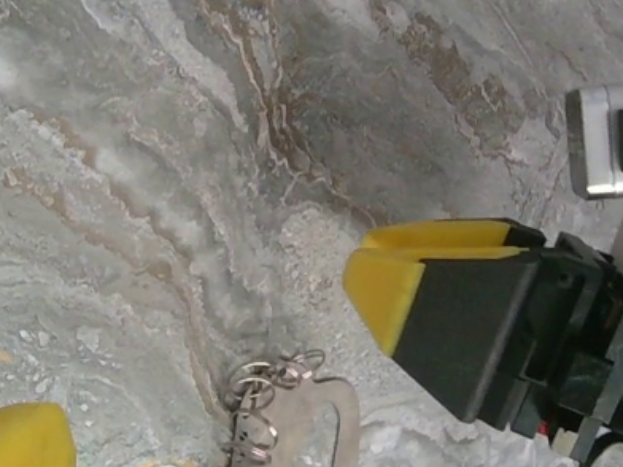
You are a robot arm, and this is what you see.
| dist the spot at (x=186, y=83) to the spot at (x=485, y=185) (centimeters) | 20 |
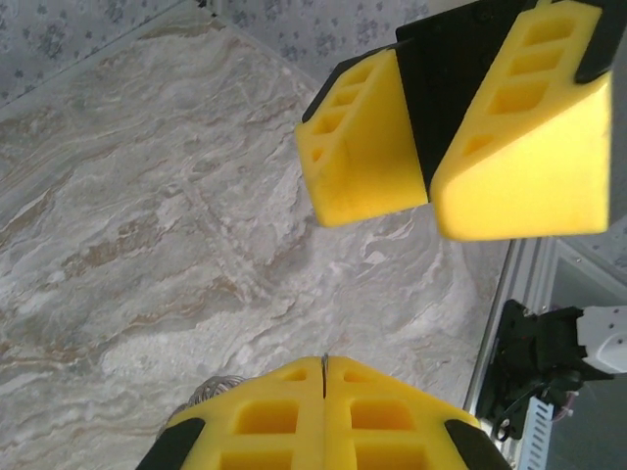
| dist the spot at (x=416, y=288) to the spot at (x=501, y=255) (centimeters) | 19 |
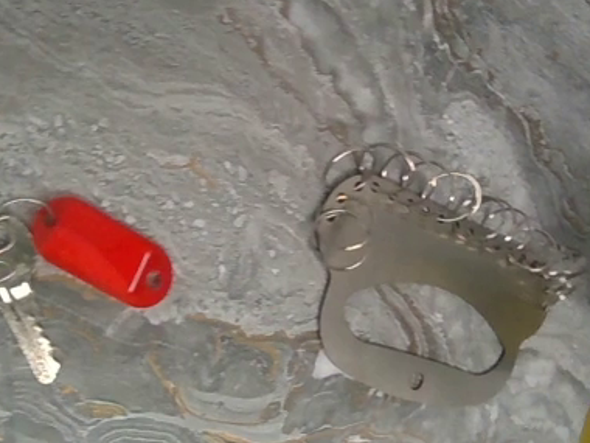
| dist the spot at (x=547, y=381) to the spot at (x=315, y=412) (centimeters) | 15 |
